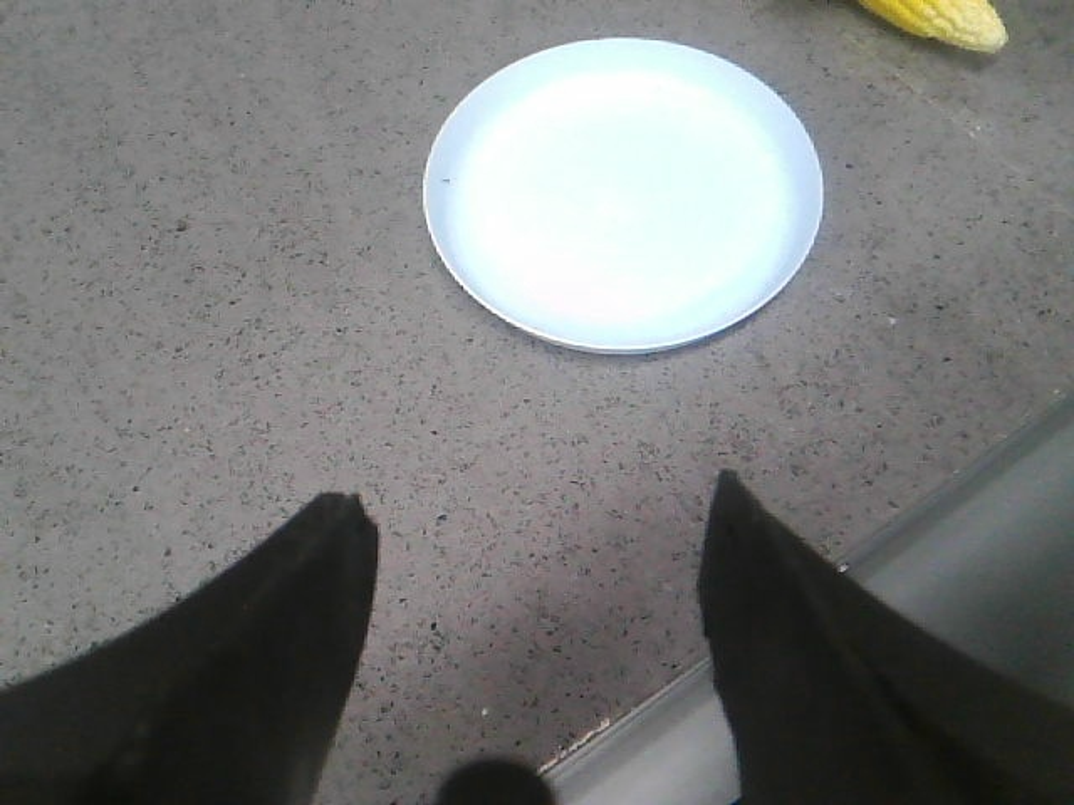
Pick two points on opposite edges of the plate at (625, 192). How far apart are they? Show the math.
Real span ≈ 18.3 cm
Opposite edges: (422, 196), (823, 196)
Span in pixels = 823 − 422 = 401 px
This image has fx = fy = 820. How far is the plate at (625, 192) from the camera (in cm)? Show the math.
Distance from the camera = focal length × real span / span in pixels = 820 × 18.3 / 401 = 37.4 cm
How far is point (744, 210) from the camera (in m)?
0.387
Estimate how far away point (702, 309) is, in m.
0.362
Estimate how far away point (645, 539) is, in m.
0.321
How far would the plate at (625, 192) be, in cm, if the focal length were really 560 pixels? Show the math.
Distance from the camera = focal length × real span / span in pixels = 560 × 18.3 / 401 = 25.6 cm
